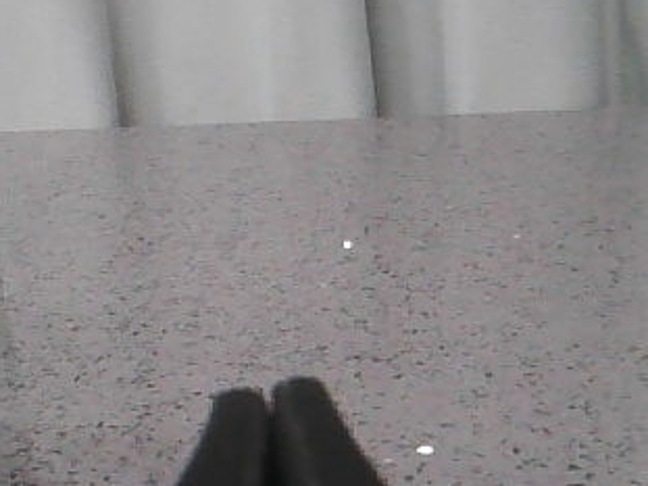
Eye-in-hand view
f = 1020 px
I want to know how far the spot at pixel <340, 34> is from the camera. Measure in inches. Roughly 24.1 inches.
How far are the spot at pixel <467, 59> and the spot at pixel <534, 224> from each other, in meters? My estimate is 0.192 meters.
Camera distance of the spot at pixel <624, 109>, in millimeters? Maybe 609 millimeters.
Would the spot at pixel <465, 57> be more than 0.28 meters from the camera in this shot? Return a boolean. True
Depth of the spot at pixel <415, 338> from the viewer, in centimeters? Looks like 36.4 centimeters.
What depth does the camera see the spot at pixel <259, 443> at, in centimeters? Depth: 9.8 centimeters.
